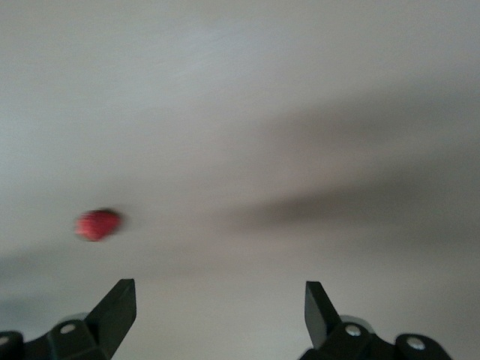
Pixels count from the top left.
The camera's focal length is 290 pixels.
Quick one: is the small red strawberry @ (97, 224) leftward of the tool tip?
Yep.
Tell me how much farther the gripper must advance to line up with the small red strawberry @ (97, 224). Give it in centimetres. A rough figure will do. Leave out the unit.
13
